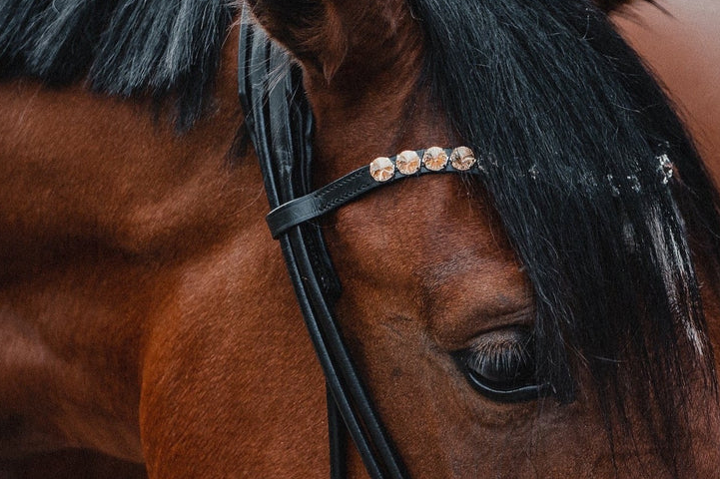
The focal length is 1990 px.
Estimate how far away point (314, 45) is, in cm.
98.2
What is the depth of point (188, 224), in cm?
104.8
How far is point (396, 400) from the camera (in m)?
1.00
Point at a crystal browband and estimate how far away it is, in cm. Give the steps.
Position in the image: (401, 171)
Edges: (269, 211), (673, 162)
Apparent size = sqrt((673 - 269)**2 + (211 - 162)**2) = 407 px
True size ~ 20.4 cm
Depth = focal length * true size / apparent size = 1990 * 20.4 / 407 = 99.7 cm
